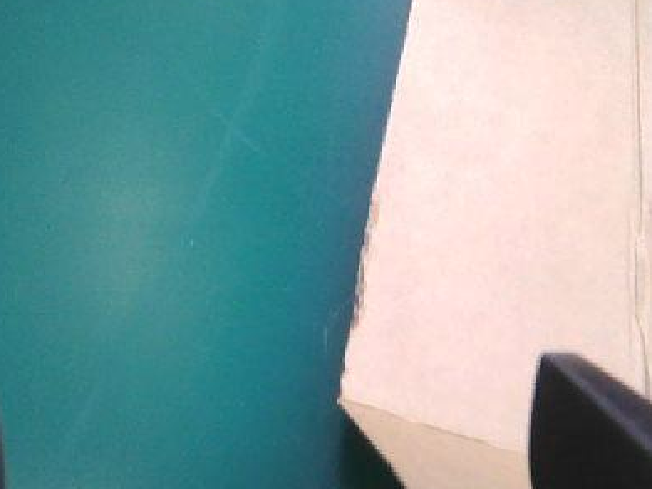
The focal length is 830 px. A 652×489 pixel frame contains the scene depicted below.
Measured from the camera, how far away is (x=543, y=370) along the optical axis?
0.118m

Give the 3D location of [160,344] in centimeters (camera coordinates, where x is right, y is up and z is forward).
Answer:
(-6.1, -3.7, 30.1)

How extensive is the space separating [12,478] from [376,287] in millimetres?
142

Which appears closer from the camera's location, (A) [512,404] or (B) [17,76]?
(A) [512,404]

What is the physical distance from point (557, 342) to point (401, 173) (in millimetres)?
86

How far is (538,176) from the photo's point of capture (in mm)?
331

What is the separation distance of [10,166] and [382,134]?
16.0cm

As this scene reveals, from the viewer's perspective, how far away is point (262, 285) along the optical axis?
313 millimetres

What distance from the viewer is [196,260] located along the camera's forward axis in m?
0.319

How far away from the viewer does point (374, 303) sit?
0.301 meters

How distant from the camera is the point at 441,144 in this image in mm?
339

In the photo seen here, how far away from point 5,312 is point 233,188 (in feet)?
0.332

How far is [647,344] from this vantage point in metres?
0.295

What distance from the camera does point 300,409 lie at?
0.942 ft

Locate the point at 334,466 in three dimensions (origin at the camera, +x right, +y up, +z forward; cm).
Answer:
(0.2, -7.3, 27.7)

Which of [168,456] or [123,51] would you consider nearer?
[168,456]

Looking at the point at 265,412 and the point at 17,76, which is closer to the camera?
the point at 265,412

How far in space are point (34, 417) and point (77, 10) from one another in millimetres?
209

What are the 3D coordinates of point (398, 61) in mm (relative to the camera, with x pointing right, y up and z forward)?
(32, 82, 370)

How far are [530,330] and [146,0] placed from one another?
241mm

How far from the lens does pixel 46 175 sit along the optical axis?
0.343 meters
